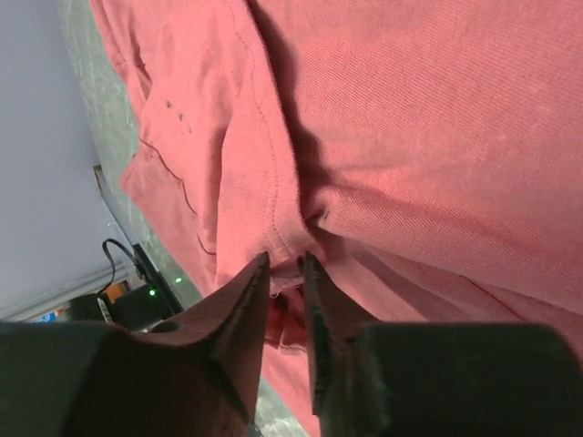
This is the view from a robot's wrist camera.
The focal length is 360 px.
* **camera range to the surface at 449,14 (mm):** 79
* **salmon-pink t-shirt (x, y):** 428,137
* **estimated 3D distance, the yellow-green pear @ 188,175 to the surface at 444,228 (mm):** Not in this picture
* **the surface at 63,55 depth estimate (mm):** 521
